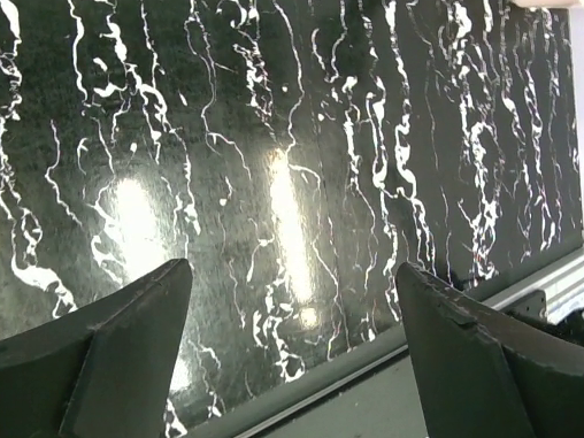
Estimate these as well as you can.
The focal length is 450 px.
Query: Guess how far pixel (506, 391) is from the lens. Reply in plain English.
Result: Pixel (506, 391) sits 0.072 m from the camera.
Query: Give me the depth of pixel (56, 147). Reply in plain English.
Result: From the lens, pixel (56, 147) is about 0.336 m away.
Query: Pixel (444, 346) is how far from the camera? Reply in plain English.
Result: Relative to the camera, pixel (444, 346) sits at a depth of 0.103 m.
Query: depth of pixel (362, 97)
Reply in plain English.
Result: Seen from the camera, pixel (362, 97) lies at a depth of 0.483 m.
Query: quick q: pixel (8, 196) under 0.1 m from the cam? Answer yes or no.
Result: no
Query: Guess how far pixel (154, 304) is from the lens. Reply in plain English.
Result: Pixel (154, 304) lies at roughly 0.112 m from the camera.
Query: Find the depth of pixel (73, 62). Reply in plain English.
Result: Measured from the camera, pixel (73, 62) is 0.337 m away.
